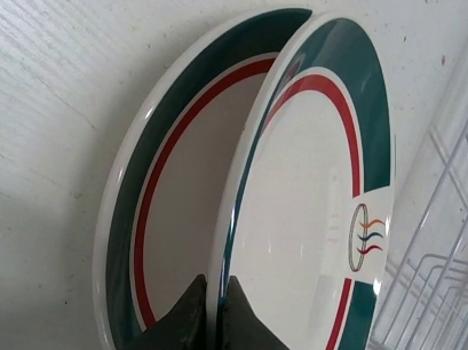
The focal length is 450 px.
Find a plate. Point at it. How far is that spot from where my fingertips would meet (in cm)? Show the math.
Where the fingertips would meet: at (216, 287), depth: about 14.9 cm
Plate: at (152, 241), depth: about 17.2 cm
Ahead = object depth - fingertip depth = 17.2 - 14.9 = 2.3 cm
Right of the fingertips: about -2.6 cm
Down from the fingertips: about -1.5 cm
Straight-line distance = sqrt(ahead^2 + right^2 + down^2) = sqrt(2.3^2 + (-2.6)^2 + (-1.5)^2) = 3.8 cm
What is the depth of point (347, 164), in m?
0.239
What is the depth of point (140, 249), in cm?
16.6
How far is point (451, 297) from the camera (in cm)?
49.3
